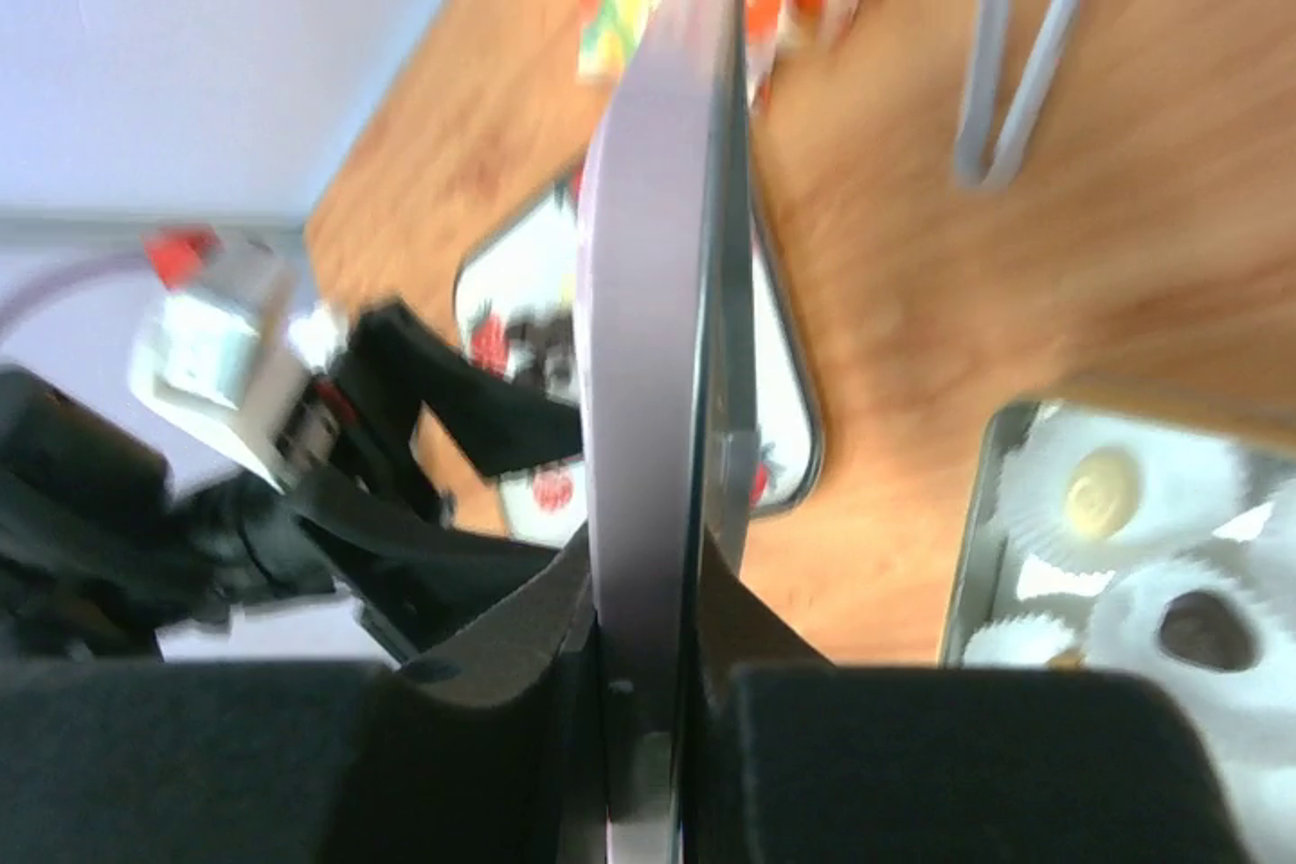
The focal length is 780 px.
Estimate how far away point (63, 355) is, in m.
0.817
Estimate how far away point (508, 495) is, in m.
0.689
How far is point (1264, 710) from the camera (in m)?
0.290
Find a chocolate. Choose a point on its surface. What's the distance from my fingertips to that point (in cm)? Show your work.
Where the fingertips would meet: at (652, 529), depth ~ 14.9 cm
Chocolate: at (1208, 639), depth ~ 29.6 cm
Ahead = object depth - fingertip depth = 29.6 - 14.9 = 14.7 cm
Right of the fingertips ~ 20.8 cm
Down from the fingertips ~ 6.2 cm
Straight-line distance = sqrt(ahead**2 + right**2 + down**2) = sqrt(14.7**2 + 20.8**2 + 6.2**2) = 26.2 cm
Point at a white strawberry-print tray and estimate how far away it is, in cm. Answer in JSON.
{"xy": [513, 296], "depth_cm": 63.9}
